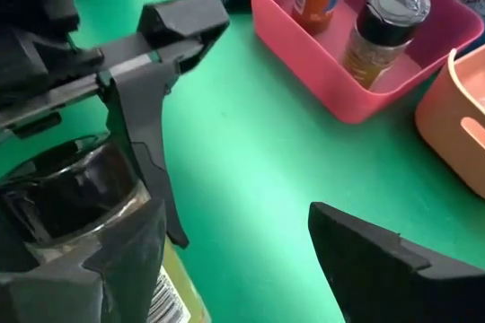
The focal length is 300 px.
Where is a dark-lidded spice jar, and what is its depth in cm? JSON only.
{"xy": [390, 18], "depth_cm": 23.4}
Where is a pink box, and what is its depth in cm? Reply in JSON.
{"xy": [452, 27], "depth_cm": 27.9}
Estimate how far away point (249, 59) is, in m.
0.324
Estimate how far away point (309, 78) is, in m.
0.299
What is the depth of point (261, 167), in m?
0.281
